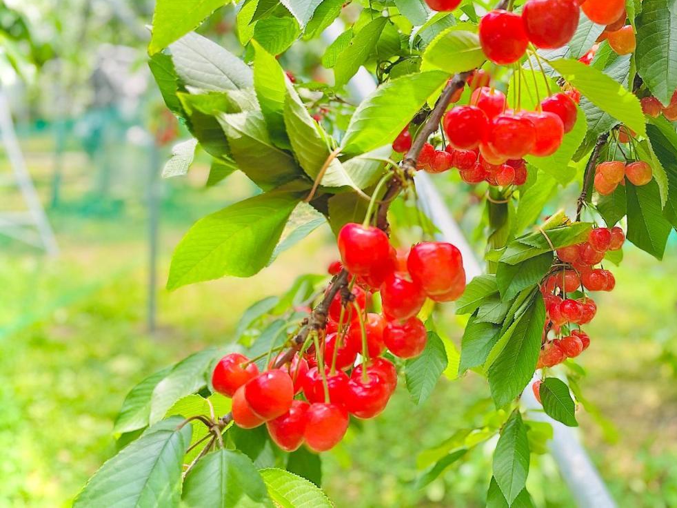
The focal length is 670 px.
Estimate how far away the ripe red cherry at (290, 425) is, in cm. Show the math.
Edges: (294, 400), (293, 451)
Actual size ≈ 3.3 cm
Size in the image = √((294 − 293)² + (451 − 400)²) = 51 px
Depth = focal length × actual size / size in the image = 670 × 3.3 / 51 = 43.4 cm
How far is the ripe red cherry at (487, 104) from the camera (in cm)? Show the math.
Edges: (475, 89), (502, 112)
Actual size ≈ 2.5 cm
Size in the image = √((502 − 475)² + (112 − 89)²) = 35 px
Depth = focal length × actual size / size in the image = 670 × 2.5 / 35 = 47.9 cm
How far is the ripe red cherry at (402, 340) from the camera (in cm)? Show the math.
Edges: (383, 338), (427, 338)
Actual size ≈ 2.9 cm
Size in the image = 427 − 383 = 44 px
Depth = focal length × actual size / size in the image = 670 × 2.9 / 44 = 44.2 cm
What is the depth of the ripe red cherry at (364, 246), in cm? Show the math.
Edges: (360, 224), (360, 276)
Actual size ≈ 2.8 cm
Size in the image = 276 − 224 = 52 px
Depth = focal length × actual size / size in the image = 670 × 2.8 / 52 = 36.1 cm
